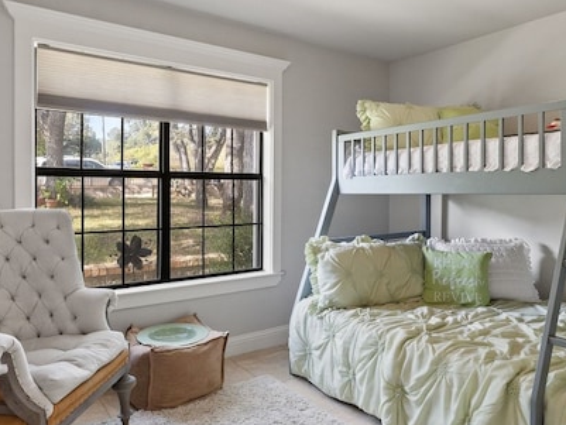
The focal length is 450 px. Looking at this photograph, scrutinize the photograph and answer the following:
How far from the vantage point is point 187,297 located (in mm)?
3083

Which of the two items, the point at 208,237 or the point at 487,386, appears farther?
the point at 208,237

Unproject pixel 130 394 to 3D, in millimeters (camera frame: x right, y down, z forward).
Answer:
(-811, 968, 2434)

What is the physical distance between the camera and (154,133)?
10.0 feet

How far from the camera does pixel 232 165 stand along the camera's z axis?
3.41 metres

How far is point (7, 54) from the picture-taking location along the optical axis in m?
2.41

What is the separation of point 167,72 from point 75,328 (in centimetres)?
166

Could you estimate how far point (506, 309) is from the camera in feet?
8.84

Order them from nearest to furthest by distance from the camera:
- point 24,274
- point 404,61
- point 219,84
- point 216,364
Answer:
point 24,274
point 216,364
point 219,84
point 404,61

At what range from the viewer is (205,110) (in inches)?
122

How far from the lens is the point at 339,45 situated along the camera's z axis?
364 centimetres

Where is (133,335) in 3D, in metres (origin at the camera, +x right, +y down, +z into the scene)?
(-0.89, 0.73, 2.71)

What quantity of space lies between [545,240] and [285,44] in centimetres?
236

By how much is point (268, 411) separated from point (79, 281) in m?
1.21

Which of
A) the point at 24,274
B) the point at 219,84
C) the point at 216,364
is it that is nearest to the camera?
the point at 24,274

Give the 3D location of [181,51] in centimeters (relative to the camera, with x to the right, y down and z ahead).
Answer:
(-67, -106, 295)

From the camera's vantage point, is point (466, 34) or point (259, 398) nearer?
point (259, 398)

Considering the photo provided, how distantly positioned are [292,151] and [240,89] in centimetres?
63

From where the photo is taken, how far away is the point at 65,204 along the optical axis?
2.79 m

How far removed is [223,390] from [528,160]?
2.06 m

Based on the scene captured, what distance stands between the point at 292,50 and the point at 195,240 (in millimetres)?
1646

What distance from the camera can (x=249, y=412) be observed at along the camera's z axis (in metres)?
2.44

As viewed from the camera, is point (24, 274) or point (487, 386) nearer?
point (487, 386)
